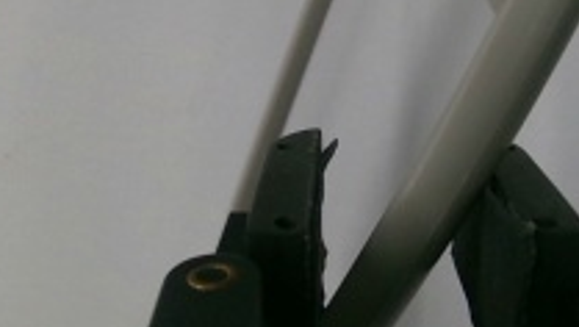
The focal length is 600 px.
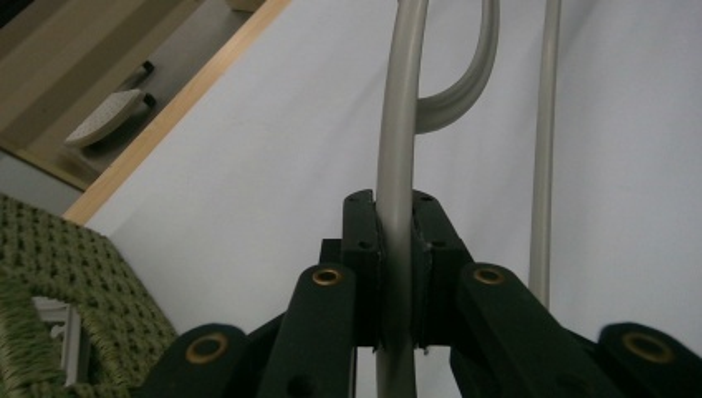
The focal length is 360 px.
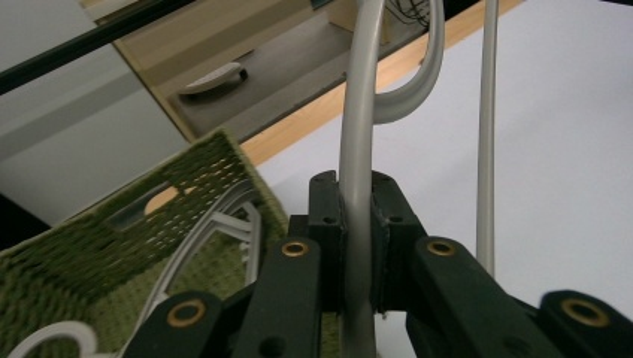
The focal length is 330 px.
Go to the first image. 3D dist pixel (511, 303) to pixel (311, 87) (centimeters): 16.1
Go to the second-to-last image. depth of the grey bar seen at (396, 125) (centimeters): 9.0
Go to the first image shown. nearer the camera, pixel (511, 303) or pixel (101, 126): pixel (511, 303)
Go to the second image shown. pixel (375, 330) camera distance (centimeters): 8.0
